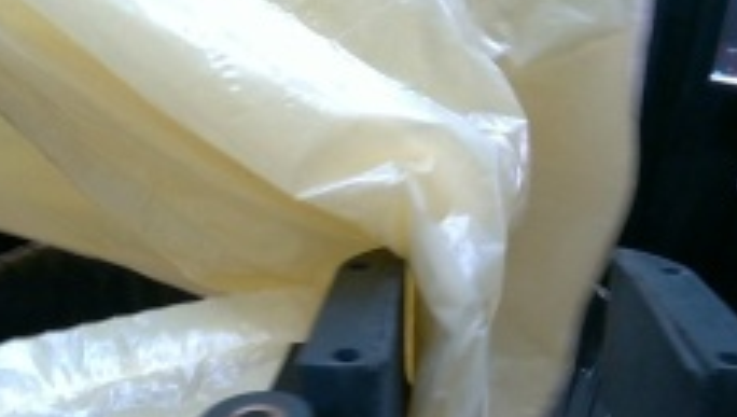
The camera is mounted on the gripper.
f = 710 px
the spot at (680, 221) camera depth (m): 1.95
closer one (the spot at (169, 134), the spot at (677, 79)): spot at (169, 134)
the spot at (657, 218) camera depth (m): 1.99
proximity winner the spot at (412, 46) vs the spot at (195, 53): spot at (195, 53)
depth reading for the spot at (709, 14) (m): 1.85
